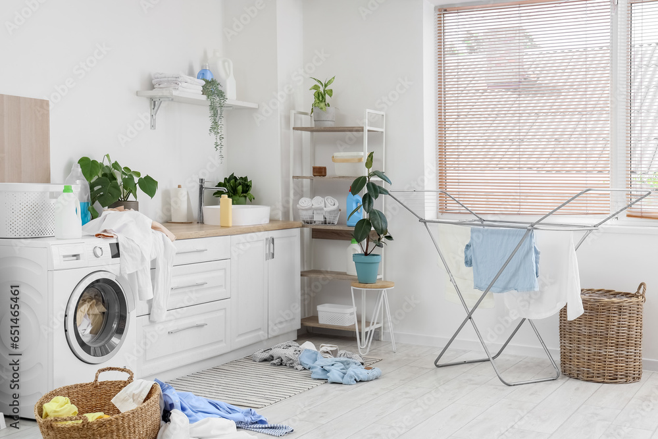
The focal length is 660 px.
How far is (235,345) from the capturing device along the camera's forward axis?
3.91 m

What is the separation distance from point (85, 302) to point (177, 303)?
2.02ft

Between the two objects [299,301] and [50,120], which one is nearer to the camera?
[50,120]

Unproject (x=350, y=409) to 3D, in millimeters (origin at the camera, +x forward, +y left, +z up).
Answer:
(3080, -100, -892)

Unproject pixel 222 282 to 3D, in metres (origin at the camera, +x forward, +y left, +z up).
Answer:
(3.77, 0.61, -0.36)

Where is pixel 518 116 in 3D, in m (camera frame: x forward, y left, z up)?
(4.24, -1.23, 0.67)

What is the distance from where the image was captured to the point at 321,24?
4.71m

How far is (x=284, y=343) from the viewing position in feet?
13.6

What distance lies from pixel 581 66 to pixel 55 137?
311 centimetres

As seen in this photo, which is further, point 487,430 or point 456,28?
point 456,28

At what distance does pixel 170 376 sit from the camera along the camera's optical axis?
3.55 meters

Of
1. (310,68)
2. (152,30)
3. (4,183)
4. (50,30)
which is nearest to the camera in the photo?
(4,183)

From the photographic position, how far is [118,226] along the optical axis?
3.10 meters

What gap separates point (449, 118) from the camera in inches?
177

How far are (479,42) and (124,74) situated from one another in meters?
2.29

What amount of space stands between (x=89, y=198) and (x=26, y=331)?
881 millimetres

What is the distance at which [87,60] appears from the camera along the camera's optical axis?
11.9ft

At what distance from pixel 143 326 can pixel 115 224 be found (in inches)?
21.7

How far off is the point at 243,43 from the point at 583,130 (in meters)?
2.34

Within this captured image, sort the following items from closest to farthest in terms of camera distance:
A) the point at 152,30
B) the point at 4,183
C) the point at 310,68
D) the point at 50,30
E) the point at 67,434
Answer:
the point at 67,434
the point at 4,183
the point at 50,30
the point at 152,30
the point at 310,68

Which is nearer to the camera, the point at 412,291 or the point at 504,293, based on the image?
the point at 504,293

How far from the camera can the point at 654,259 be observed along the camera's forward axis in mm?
3742

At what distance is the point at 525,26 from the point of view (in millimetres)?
4227
